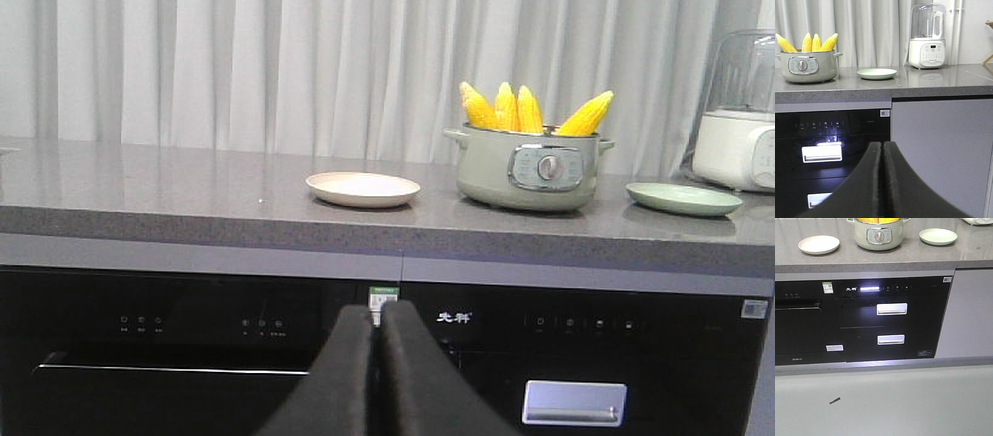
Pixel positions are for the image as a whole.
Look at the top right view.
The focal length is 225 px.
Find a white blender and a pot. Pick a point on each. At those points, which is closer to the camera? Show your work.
White blender: at (926, 38), depth ≈ 127.6 cm
Pot: at (807, 67), depth ≈ 91.2 cm
Depths: 91.2 < 127.6
Closer: pot
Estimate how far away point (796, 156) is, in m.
0.946
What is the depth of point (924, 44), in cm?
124.9
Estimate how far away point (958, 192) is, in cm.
106.7
